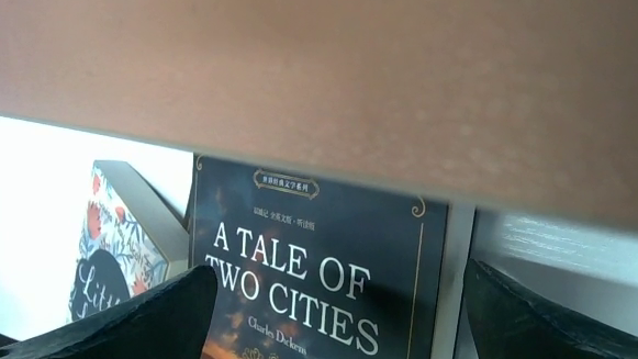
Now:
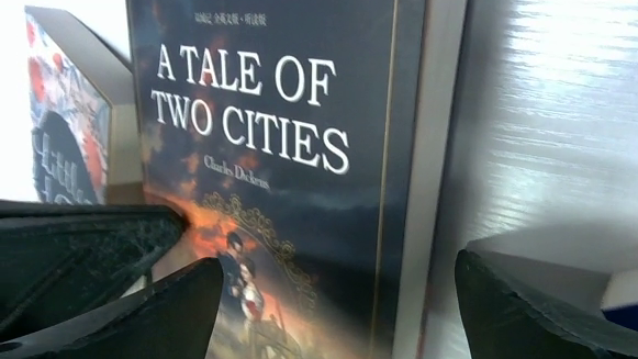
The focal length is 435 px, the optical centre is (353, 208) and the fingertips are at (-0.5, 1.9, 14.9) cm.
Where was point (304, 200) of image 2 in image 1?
out of view
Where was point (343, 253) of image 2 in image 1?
out of view
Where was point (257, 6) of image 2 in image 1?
[308, 215]
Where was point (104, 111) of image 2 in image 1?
[161, 266]
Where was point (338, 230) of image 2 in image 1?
out of view
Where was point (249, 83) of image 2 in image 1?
[296, 269]
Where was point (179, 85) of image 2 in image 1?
[232, 256]
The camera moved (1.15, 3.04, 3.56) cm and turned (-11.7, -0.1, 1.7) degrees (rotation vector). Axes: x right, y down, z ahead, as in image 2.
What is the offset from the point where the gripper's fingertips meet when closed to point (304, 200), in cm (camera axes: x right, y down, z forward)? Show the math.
Match in image 1: out of view, so can't triangulate
Depth by eye ≈ 14.0 cm
Right of the camera = (x − centre x) × depth / focal length = (304 − 353) × 14.0 / 435 = -1.6 cm
Down from the camera = (y − centre y) × depth / focal length = (200 − 208) × 14.0 / 435 = -0.3 cm
Offset = (right, down, depth) − fingertips = (-1.6, -0.3, 14.0) − (-0.5, 1.9, 14.9) = (-1.1, -2.2, -0.9) cm
If I closed now, would that point be between the fingertips? no
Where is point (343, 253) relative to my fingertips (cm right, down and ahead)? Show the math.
Match in image 1: out of view, so can't triangulate
Depth by eye ≈ 13.6 cm
Right of the camera = (x − centre x) × depth / focal length = (343 − 353) × 13.6 / 435 = -0.3 cm
Down from the camera = (y − centre y) × depth / focal length = (253 − 208) × 13.6 / 435 = 1.4 cm
Offset = (right, down, depth) − fingertips = (-0.3, 1.4, 13.6) − (-0.5, 1.9, 14.9) = (0.2, -0.5, -1.3) cm
If I closed now, would that point be between the fingertips? maybe
